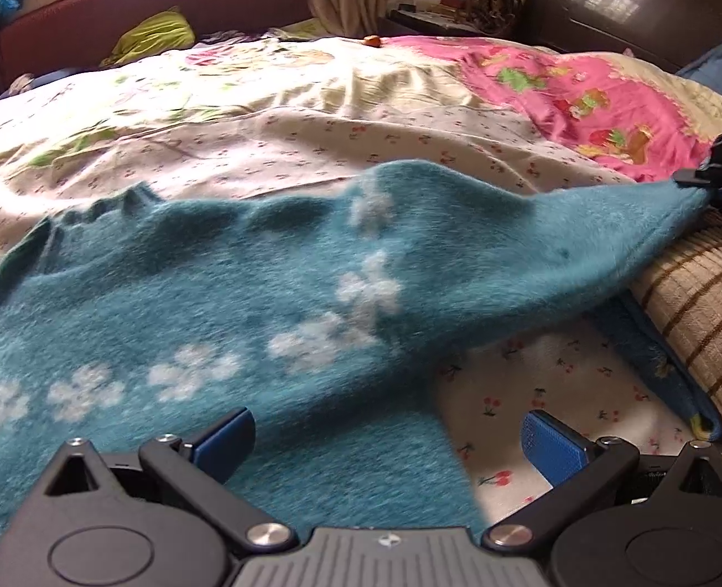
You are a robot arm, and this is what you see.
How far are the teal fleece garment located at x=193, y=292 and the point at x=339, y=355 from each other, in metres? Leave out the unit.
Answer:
0.111
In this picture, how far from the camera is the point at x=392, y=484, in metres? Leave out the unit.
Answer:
0.174
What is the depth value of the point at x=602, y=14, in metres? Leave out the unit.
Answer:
0.774
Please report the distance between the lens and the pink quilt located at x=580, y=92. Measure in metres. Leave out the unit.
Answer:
0.577
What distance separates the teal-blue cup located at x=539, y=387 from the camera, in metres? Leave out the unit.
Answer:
Not in view.
